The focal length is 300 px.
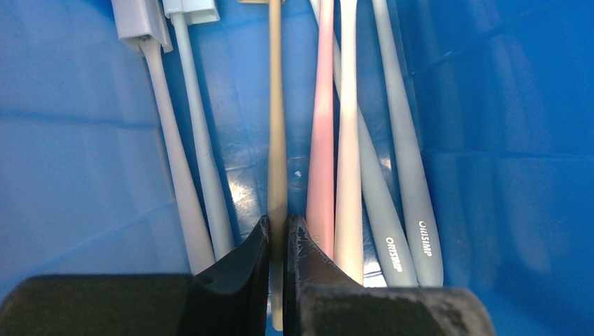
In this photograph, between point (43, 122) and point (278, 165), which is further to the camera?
point (278, 165)

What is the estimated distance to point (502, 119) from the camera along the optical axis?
3.62 inches

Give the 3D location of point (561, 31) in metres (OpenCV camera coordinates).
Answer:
(0.060, -0.031, 0.068)

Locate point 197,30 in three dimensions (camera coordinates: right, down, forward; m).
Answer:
(-0.046, -0.064, 0.141)

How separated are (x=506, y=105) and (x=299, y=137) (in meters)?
0.08

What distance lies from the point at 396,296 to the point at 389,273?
0.417 ft

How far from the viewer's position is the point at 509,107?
87mm

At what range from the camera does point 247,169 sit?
14.8 centimetres

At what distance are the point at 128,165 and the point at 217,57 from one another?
63 millimetres

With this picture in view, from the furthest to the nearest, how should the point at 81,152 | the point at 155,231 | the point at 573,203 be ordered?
the point at 155,231
the point at 81,152
the point at 573,203

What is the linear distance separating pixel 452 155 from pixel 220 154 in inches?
4.08

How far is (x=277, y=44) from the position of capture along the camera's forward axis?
135mm

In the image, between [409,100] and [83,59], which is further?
[409,100]

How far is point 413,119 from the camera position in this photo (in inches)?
5.74

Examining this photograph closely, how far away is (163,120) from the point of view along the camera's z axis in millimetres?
139

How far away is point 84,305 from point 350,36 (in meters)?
0.13

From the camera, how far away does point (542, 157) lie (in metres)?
0.08

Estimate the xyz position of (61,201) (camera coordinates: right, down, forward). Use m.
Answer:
(-0.064, 0.009, 0.082)

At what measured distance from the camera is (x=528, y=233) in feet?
0.29

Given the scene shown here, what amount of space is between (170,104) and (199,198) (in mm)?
46

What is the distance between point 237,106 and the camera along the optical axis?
0.475 ft

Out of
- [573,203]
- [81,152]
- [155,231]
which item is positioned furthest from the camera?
[155,231]

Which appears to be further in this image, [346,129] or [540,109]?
[346,129]
